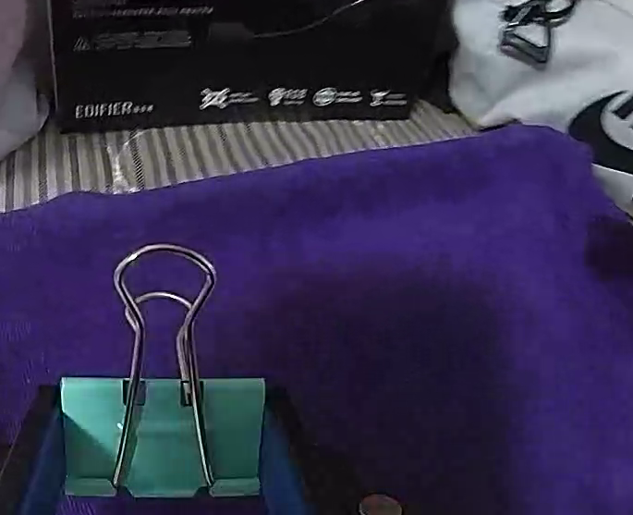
How much distance separates the camera from the purple towel at (401, 281)? Roughly is fine.
247 mm
Pick the farther one: the point at (578, 401) or the point at (7, 364).
the point at (578, 401)
From where the camera stands, is the point at (314, 388) or the point at (539, 143) closer?
the point at (314, 388)
How far from the camera would you say the point at (529, 240) is? Roughly is fine.
287 mm
How far from the camera would you say the point at (298, 85) is? Roughly is fine.
297 mm
Range to the point at (498, 361)? Roughly is fine.
233 mm
